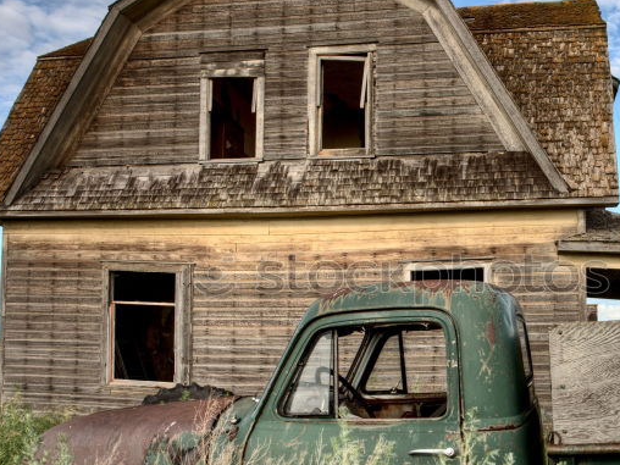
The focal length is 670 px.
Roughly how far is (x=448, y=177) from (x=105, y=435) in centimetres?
659

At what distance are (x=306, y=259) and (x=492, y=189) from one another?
9.52 feet

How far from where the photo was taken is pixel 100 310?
35.5ft

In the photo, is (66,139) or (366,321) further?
(66,139)

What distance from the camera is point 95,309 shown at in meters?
10.8

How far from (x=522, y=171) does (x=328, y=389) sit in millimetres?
6738

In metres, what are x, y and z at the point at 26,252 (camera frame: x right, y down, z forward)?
(-4.45, 0.34, 11.34)

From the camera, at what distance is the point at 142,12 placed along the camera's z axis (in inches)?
453

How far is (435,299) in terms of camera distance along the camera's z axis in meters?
3.05

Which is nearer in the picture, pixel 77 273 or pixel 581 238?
pixel 581 238

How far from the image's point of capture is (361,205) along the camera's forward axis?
950 centimetres

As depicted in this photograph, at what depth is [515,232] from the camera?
9162 mm

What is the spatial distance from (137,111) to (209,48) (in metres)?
1.54

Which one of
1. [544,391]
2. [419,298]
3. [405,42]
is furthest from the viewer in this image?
[405,42]

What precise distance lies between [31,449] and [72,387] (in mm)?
8026

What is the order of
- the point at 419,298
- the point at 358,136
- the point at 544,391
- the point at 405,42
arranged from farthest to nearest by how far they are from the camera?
the point at 358,136, the point at 405,42, the point at 544,391, the point at 419,298

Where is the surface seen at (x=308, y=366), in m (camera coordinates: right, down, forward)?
(0.00, 0.67, 3.30)

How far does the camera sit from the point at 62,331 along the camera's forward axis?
10987 millimetres

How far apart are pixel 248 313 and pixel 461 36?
16.9 feet

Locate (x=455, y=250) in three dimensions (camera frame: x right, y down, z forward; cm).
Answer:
(209, 26, 935)

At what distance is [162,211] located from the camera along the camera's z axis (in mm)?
10341

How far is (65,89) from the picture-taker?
11487mm
